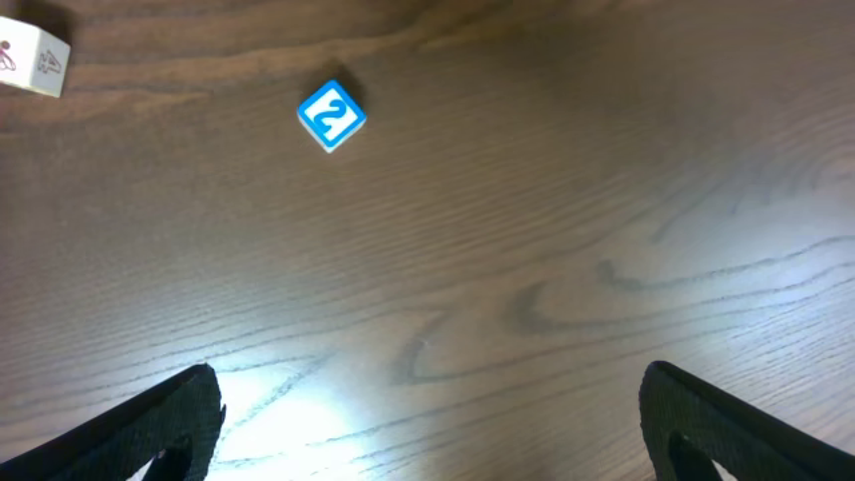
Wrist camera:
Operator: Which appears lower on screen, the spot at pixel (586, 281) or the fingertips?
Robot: the fingertips
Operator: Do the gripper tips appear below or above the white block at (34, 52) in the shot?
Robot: below
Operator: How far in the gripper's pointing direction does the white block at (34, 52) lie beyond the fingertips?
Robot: ~17 cm
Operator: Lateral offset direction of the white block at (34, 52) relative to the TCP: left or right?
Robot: left
